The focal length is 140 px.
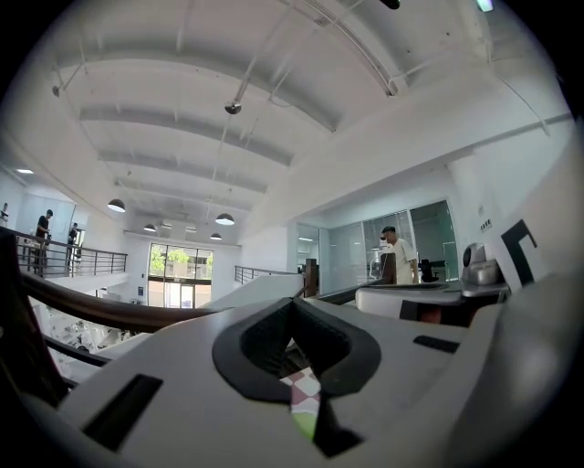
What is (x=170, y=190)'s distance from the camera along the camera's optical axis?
12.538ft

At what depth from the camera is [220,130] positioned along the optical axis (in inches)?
87.71

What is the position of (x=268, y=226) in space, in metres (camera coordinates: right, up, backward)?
(-0.619, 0.176, -3.717)

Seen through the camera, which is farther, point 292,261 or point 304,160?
point 292,261

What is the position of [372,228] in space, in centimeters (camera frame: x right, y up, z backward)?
(205.5, 11.7, -318.9)

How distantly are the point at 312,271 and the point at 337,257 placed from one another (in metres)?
2.028

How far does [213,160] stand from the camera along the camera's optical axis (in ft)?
9.945

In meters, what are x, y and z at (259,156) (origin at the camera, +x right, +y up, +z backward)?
(-0.747, 1.784, -2.956)

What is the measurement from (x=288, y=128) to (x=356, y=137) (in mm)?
1310

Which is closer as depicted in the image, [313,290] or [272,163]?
[313,290]

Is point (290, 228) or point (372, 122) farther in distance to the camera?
point (290, 228)

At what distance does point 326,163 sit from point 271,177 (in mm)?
2060

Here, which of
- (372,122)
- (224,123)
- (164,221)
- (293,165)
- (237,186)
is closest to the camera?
(372,122)

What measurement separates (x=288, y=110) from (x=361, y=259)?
11.683ft

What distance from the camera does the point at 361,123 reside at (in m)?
1.615

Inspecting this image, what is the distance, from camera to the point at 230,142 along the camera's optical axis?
7.918 feet

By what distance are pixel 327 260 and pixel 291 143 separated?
10.660 ft

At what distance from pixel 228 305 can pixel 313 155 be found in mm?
2929

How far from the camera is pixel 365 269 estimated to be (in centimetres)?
320.3

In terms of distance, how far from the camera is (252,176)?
148.15 inches

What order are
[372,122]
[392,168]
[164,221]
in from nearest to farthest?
[392,168], [372,122], [164,221]

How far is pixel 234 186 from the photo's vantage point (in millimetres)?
3821

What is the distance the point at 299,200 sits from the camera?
2.663 meters
